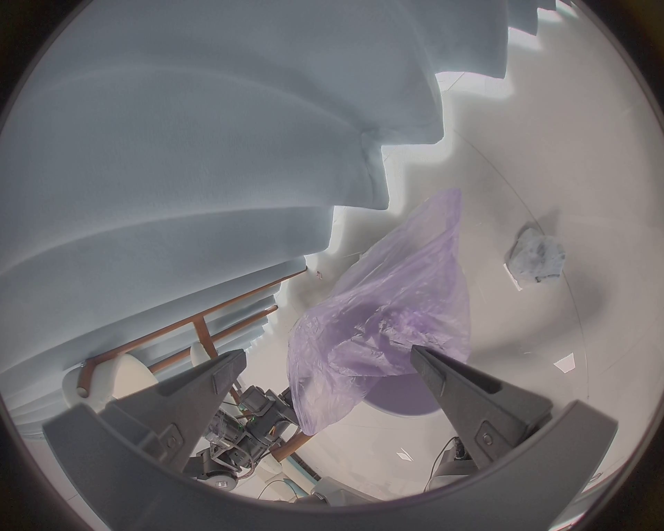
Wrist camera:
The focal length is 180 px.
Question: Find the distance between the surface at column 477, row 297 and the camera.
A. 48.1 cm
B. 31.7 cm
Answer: B.

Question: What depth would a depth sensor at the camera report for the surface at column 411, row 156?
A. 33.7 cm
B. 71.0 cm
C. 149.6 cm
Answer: A.

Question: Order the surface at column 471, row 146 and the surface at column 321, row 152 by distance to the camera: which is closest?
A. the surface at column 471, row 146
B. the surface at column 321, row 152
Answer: B.

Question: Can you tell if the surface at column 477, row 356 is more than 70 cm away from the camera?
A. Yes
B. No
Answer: B.

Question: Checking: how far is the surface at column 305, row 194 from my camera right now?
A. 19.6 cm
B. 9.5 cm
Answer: A.

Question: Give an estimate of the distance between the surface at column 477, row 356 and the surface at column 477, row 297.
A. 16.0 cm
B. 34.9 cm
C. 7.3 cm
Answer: A.

